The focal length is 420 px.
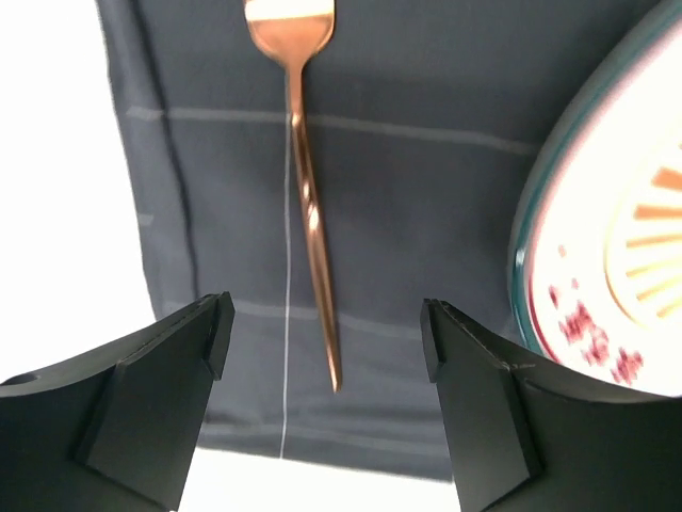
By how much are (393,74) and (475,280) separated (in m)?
0.087

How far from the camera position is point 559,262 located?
15.3 cm

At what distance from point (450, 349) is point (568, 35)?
3.83 inches

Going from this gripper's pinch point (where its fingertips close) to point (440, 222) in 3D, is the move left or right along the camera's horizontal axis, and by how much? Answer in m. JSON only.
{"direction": "right", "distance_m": 0.044}

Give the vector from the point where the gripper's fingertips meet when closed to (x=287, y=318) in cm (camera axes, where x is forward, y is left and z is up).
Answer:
(4.5, 1.9, -1.0)

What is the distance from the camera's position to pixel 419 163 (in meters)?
0.147

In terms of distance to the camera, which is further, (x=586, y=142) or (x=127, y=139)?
(x=127, y=139)

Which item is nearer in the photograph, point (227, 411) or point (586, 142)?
point (586, 142)

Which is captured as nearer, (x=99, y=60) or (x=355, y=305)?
(x=99, y=60)

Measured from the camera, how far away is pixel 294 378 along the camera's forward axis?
8.51 inches

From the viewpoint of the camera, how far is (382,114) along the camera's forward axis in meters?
0.139

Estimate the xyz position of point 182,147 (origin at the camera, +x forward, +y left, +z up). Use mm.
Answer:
(152, 58, 41)

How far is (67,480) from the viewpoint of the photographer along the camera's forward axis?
0.227 feet

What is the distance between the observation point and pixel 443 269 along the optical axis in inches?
6.71

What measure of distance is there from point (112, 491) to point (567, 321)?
0.530 feet

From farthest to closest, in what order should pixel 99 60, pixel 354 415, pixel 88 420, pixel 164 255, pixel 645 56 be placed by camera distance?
1. pixel 354 415
2. pixel 164 255
3. pixel 99 60
4. pixel 645 56
5. pixel 88 420

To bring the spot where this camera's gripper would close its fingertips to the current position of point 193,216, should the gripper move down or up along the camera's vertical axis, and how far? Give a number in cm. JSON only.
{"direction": "up", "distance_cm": 3.4}

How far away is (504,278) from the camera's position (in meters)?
0.170

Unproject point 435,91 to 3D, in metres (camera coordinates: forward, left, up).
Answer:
(0.133, -0.030, 0.054)

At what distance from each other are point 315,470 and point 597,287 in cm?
20.5

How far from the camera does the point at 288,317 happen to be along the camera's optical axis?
19.4 centimetres

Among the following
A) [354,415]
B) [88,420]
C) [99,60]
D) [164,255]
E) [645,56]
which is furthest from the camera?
[354,415]

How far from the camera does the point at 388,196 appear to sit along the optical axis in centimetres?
15.5

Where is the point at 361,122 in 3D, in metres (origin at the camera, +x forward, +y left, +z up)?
(0.141, -0.007, 0.047)

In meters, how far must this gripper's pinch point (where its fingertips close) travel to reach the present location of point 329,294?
0.033

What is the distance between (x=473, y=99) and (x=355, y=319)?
0.103 meters

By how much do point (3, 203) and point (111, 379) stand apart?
0.497ft
